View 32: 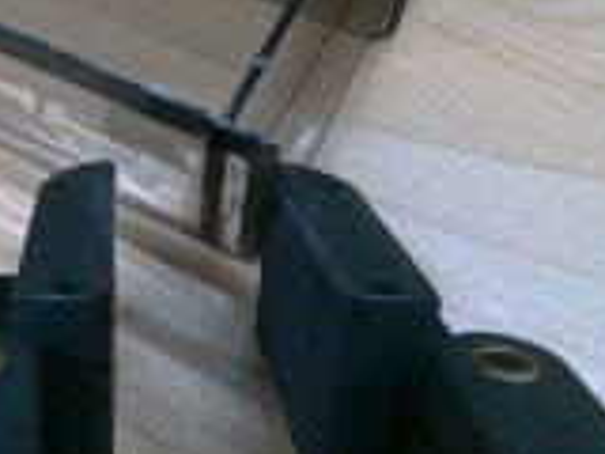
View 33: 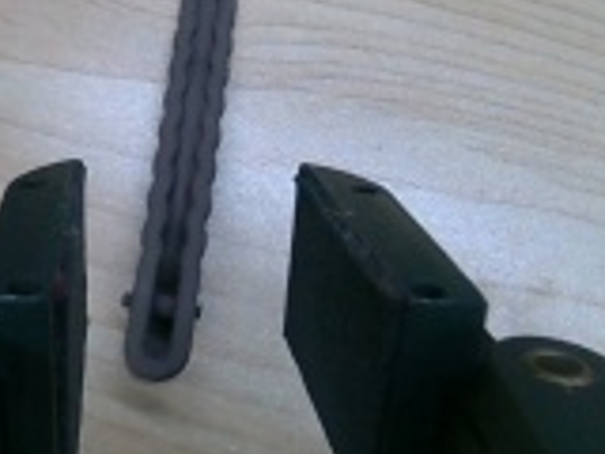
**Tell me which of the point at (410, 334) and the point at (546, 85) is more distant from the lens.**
The point at (546, 85)

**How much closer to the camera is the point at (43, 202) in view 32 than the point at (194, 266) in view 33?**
0.054 meters

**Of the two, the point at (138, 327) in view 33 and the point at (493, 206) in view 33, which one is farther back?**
The point at (493, 206) in view 33

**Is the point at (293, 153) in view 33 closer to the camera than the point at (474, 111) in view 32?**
No

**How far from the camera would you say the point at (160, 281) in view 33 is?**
Approx. 0.140 meters

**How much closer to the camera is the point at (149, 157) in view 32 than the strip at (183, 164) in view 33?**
0.058 meters

